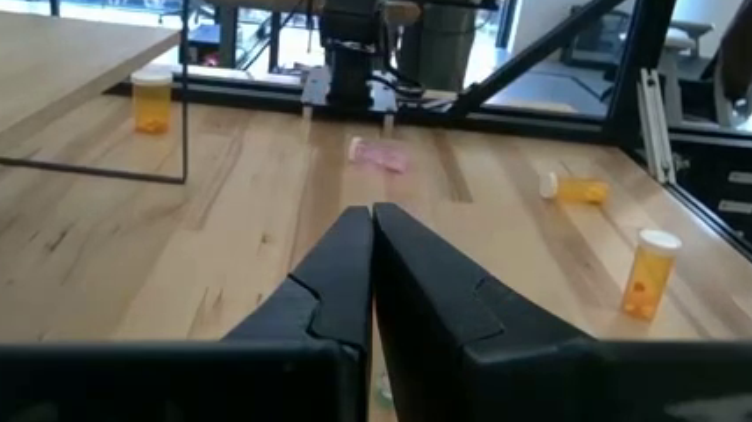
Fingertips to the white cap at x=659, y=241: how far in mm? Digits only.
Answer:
359
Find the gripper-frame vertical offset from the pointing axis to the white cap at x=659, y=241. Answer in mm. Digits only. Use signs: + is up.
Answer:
-147
